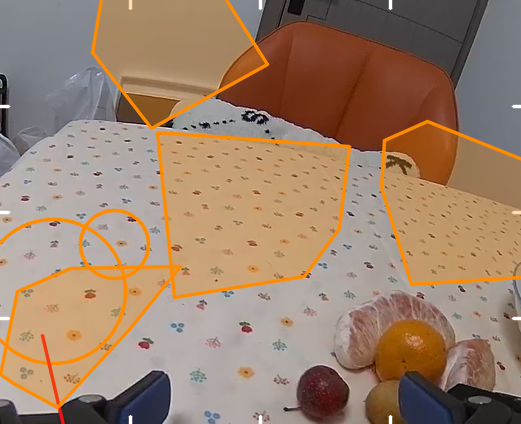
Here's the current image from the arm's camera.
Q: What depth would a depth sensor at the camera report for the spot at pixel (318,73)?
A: About 32.2 inches.
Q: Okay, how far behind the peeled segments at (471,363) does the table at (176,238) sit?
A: About 3.2 inches.
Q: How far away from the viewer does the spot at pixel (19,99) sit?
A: About 60.7 inches.
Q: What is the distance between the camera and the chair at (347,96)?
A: About 32.5 inches.
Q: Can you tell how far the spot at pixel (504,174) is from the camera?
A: About 51.2 inches.
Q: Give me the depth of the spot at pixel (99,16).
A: About 56.7 inches.
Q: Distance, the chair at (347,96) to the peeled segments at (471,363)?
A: About 27.5 inches.
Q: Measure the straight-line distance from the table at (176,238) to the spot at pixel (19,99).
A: About 65.6 inches.
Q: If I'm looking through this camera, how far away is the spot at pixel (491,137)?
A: About 55.3 inches.
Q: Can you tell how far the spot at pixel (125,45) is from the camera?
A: About 59.6 inches.
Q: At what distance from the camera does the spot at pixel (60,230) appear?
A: About 10.3 inches.
